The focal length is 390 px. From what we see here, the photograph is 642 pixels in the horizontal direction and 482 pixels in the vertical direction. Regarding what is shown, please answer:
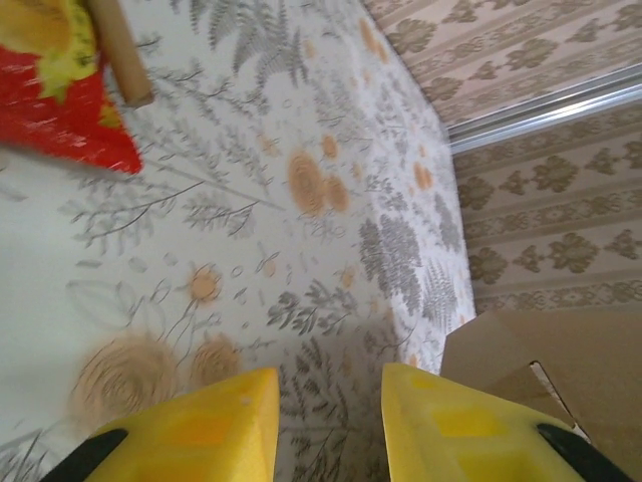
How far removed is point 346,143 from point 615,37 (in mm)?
495

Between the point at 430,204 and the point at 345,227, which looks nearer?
the point at 345,227

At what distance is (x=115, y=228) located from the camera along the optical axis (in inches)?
5.87

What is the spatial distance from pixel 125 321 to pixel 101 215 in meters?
0.041

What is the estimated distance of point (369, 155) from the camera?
382 mm

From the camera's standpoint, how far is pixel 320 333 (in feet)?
0.832

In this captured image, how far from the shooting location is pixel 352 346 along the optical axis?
0.286 m

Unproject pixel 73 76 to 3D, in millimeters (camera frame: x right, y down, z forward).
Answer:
(-78, -51, 121)

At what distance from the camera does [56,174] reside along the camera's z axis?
0.134 metres

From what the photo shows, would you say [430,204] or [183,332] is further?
[430,204]

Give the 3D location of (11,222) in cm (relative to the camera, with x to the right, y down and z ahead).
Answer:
(-9.8, -0.6, 12.1)

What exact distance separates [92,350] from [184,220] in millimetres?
66

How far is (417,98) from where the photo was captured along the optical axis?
0.593 meters

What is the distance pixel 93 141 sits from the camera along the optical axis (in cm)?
13.1

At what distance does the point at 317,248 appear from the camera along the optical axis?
27.0cm

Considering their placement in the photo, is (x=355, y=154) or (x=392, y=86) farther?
(x=392, y=86)

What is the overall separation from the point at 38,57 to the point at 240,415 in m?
0.117
